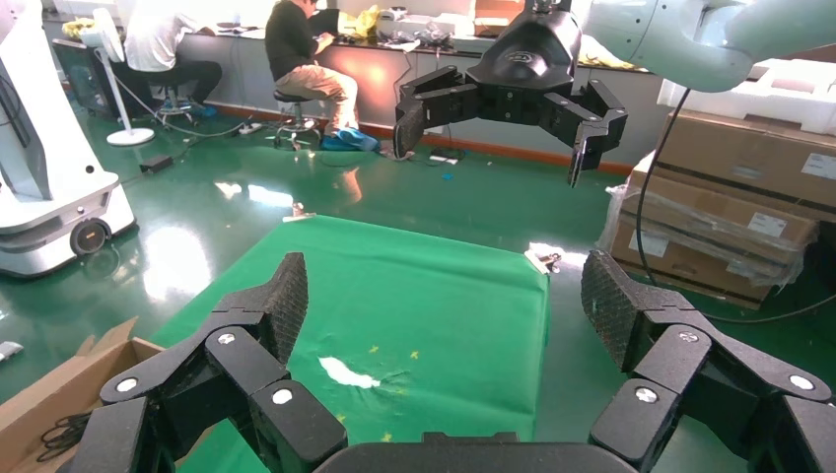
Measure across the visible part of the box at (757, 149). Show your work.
True size ≈ 30.3 cm
Endpoints: (744, 199), (766, 120)
Apparent size = sqrt((766 - 744)^2 + (199 - 120)^2) = 82 px
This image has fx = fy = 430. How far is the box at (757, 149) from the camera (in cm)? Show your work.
Distance = focal length * true size / apparent size = 430 * 30.3 / 82 = 158.9 cm
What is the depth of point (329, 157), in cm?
322.1
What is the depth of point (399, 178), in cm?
293.7
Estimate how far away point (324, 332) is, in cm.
69.0
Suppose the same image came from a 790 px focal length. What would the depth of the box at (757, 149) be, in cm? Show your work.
Distance = focal length * true size / apparent size = 790 * 30.3 / 82 = 291.9 cm
